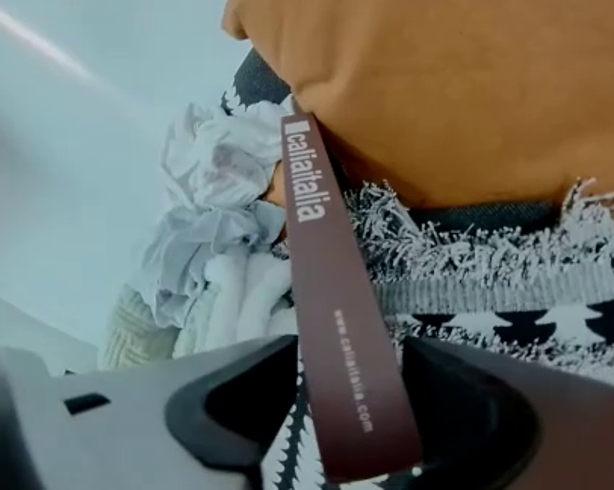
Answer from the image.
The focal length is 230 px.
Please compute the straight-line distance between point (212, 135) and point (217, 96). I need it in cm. Around 18.9 cm.
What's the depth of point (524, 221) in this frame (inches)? Around 3.8 in.
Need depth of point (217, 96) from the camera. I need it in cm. Around 39.0 cm.
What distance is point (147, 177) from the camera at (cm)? Around 70.3 cm.
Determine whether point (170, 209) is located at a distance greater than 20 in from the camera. No.
